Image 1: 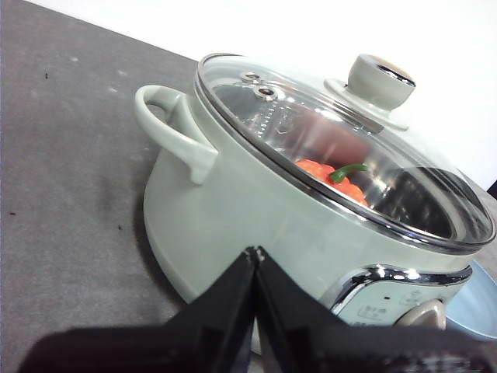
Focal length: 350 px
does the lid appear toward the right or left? Right.
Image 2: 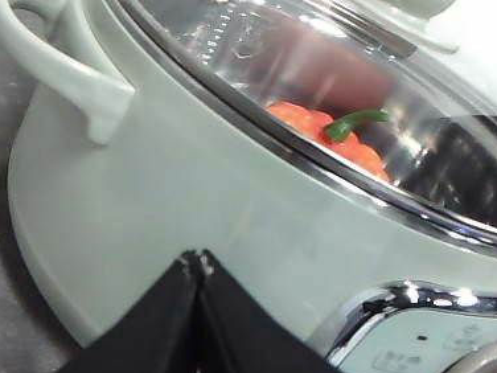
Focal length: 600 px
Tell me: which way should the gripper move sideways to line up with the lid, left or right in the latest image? Right.
